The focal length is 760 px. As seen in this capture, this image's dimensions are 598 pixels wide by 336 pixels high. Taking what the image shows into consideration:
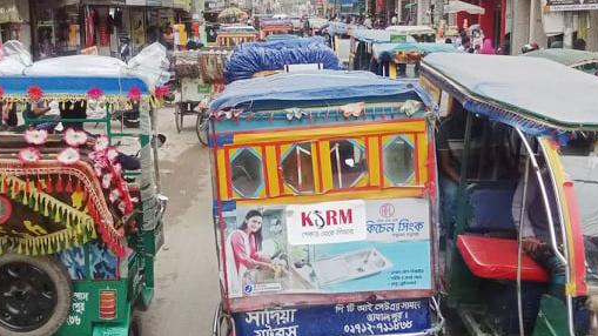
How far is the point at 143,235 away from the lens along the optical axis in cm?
605

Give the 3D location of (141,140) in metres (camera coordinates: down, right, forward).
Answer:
(-0.22, -1.27, 6.12)

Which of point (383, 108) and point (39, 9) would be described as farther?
point (39, 9)

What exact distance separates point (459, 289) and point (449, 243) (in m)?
0.48

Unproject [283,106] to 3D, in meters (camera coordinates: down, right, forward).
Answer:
(-0.37, -0.09, 4.60)

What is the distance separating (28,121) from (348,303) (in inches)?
151

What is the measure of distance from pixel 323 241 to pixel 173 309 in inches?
110

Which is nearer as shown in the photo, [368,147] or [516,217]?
[368,147]

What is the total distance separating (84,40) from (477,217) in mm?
21667

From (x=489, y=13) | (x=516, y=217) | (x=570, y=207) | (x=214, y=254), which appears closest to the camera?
(x=570, y=207)

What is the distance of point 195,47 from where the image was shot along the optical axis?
84.5 feet

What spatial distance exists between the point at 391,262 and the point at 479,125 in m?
2.84

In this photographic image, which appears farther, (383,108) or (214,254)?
(214,254)

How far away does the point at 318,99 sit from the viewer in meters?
4.60

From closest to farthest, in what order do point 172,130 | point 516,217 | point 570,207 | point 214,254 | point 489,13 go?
point 570,207
point 516,217
point 214,254
point 172,130
point 489,13

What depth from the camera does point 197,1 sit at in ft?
141

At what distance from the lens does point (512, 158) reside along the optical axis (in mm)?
6543

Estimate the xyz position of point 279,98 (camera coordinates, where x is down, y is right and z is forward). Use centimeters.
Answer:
(-42, -12, 455)

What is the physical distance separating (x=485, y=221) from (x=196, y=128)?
36.8ft

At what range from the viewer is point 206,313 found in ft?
22.4

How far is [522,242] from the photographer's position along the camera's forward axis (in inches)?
194

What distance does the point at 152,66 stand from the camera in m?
6.51

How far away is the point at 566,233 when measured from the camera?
164 inches
